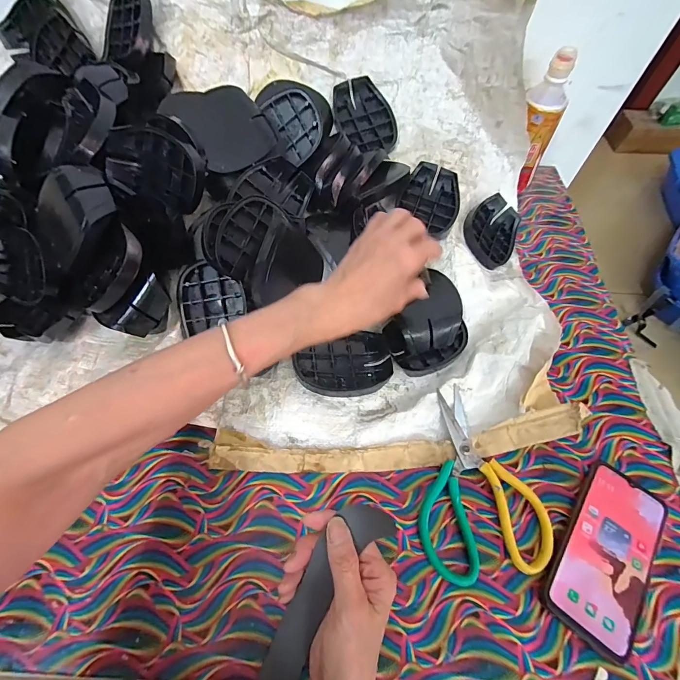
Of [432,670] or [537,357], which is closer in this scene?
[432,670]

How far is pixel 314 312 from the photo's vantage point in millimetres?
290

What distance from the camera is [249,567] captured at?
33.1 centimetres

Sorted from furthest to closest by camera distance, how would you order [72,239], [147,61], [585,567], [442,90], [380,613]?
[442,90]
[147,61]
[72,239]
[585,567]
[380,613]

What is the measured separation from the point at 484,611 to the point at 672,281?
1497 mm

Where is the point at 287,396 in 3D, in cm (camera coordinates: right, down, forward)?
(-6.2, 6.6, 40.9)

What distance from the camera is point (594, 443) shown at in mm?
402

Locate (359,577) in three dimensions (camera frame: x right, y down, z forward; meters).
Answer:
(0.016, 0.187, 0.274)

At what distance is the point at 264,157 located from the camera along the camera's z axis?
44.1 cm

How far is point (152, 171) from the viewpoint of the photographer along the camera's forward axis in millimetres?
413

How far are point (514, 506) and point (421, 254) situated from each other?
0.911 ft

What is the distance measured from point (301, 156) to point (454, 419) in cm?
41.4

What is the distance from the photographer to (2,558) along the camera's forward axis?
0.181 metres

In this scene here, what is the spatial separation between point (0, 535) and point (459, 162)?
0.648 metres

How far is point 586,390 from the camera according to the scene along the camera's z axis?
1.425 feet

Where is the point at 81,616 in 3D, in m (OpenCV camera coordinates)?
(-0.229, 0.245, 0.307)

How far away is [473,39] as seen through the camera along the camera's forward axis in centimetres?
50.3

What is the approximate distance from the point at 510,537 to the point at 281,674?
237 mm

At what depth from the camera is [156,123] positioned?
389 mm

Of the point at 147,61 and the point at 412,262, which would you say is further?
the point at 147,61

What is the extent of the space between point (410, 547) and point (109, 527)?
0.300m

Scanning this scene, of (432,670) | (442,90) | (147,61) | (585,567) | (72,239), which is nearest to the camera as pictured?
(432,670)

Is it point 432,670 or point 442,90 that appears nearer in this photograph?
point 432,670
